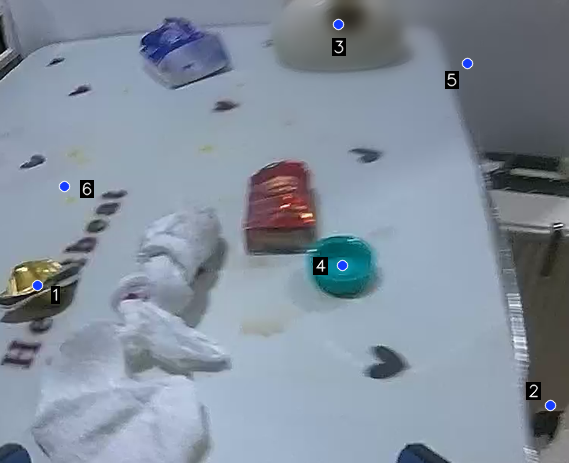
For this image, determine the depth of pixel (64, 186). 55.6 centimeters
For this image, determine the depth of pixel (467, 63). 89.3 centimeters
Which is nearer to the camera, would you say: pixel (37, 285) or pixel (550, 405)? Pixel (37, 285)
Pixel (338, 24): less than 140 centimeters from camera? Yep
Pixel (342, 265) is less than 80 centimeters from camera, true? Yep
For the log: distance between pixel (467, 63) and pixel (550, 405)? 68.7 centimeters
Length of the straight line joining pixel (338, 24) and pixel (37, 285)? 48.7 centimeters
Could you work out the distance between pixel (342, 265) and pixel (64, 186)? 30.7 centimeters
